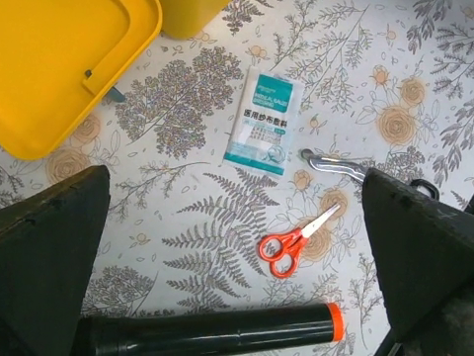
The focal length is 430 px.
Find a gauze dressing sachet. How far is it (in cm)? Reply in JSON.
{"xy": [272, 94], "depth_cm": 42.4}
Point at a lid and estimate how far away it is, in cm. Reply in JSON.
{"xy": [19, 15], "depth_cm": 32.8}
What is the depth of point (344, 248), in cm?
41.3
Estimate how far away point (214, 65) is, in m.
0.42
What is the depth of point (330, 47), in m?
0.44
